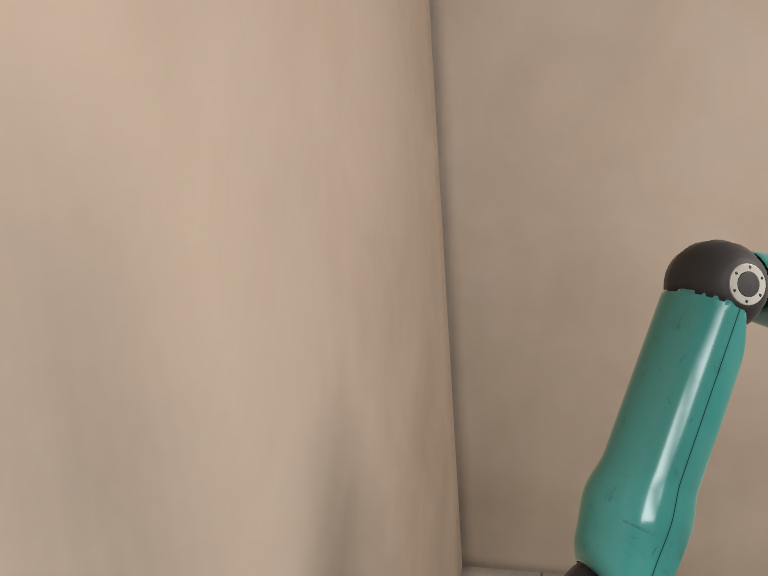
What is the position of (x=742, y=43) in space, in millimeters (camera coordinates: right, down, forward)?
(810, -552, 1420)

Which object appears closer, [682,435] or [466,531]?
[682,435]

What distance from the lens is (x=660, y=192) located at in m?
1.56

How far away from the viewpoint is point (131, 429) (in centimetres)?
37.5

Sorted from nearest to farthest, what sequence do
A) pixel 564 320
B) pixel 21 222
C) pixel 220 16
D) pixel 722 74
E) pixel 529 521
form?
1. pixel 21 222
2. pixel 220 16
3. pixel 722 74
4. pixel 564 320
5. pixel 529 521

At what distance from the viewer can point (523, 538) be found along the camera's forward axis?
1972 millimetres

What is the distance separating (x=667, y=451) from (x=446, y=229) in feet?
3.87

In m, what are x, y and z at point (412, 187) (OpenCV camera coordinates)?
(0.058, -0.204, 1.279)

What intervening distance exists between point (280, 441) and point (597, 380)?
4.440ft

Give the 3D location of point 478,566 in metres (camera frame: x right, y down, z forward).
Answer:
(0.307, 0.905, 2.044)

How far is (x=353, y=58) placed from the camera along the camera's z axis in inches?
33.90

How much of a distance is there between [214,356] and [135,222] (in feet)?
0.43

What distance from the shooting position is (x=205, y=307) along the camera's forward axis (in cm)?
46.2

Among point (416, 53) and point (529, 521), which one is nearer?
point (416, 53)

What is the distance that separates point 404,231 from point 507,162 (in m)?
0.55

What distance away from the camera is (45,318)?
0.31m

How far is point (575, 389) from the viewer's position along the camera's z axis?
177.5 centimetres

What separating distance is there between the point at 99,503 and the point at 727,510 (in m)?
1.91

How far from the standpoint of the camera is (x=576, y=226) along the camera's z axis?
1629mm

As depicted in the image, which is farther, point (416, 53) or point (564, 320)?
point (564, 320)

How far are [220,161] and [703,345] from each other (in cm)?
45.8

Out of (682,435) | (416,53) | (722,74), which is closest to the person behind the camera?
(682,435)

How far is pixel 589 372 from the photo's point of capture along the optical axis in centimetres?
174.9
